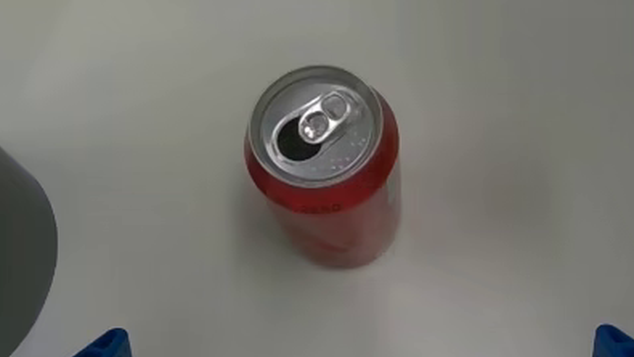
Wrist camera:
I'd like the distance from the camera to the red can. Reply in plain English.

Looking through the camera, the red can is about 252mm away.

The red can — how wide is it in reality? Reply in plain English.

In reality, the red can is 62mm wide.

